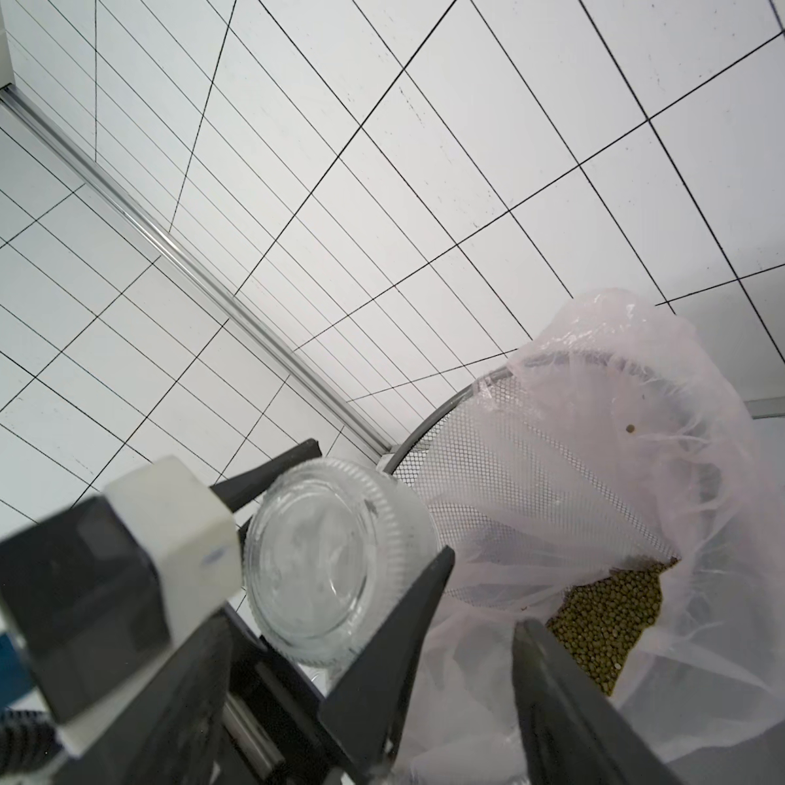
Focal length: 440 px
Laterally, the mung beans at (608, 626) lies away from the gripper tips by 194 mm right.
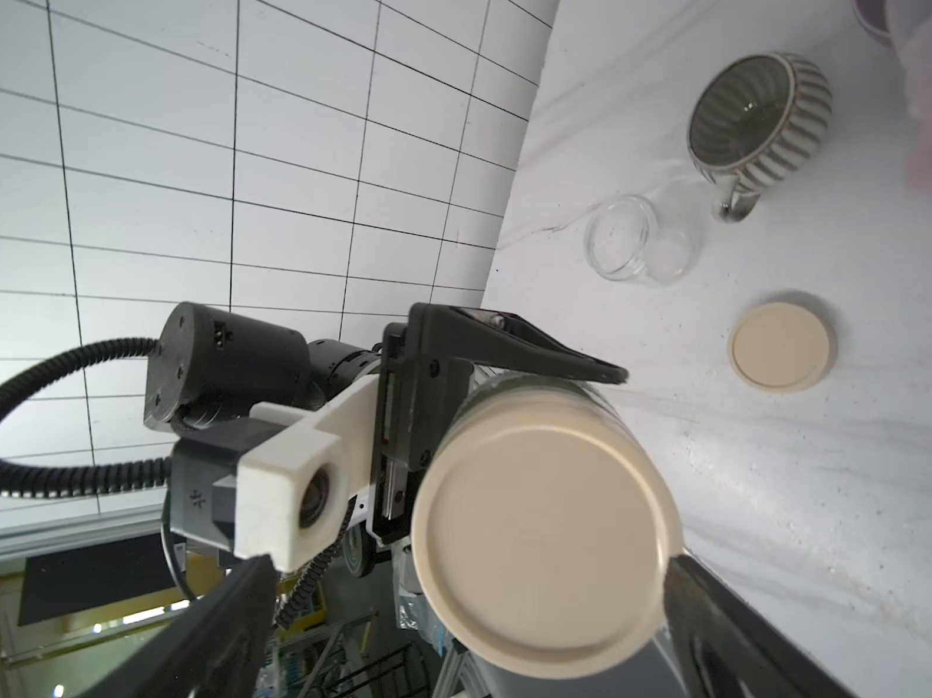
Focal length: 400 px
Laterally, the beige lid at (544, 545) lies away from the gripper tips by 22 mm right.
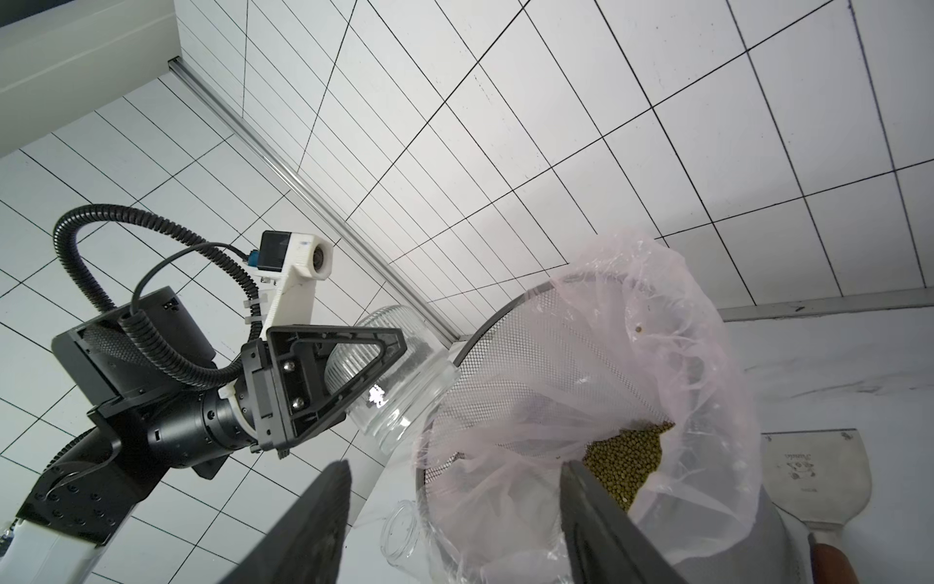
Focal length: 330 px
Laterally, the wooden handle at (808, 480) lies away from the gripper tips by 335 mm right.
